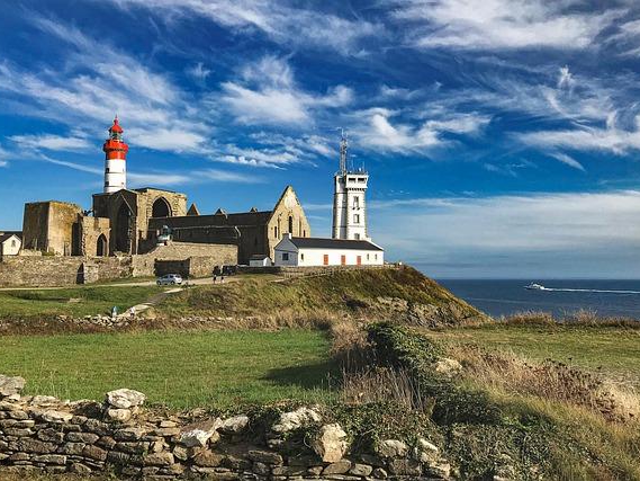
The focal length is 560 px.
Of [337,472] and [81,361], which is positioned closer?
[337,472]

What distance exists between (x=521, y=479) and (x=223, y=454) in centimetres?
371

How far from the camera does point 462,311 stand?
1963 inches

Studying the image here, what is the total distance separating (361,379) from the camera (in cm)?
1035

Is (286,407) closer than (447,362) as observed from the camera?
Yes

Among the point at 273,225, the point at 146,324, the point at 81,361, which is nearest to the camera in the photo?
the point at 81,361

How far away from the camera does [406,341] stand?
1350 centimetres

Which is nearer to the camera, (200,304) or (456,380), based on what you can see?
(456,380)

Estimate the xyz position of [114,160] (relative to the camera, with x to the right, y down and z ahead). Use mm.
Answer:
(-26498, -10270, 70989)

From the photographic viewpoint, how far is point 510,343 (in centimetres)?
2182

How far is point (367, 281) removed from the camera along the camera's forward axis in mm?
52366

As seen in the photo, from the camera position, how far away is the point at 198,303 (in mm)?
32350

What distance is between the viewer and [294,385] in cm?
1195

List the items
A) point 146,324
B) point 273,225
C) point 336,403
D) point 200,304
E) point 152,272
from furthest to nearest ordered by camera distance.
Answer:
1. point 273,225
2. point 152,272
3. point 200,304
4. point 146,324
5. point 336,403

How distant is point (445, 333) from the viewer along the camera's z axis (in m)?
25.9

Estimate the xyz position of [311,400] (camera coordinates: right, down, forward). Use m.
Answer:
(-0.16, 2.86, 9.93)

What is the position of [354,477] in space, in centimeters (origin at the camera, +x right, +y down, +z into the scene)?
(43, 291, 685)

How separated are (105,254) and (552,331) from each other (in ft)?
168

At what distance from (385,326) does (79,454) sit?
10072mm

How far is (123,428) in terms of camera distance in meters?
7.64

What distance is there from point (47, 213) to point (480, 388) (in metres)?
58.1

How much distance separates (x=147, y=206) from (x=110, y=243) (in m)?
6.14

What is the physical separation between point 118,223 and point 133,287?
33.3m
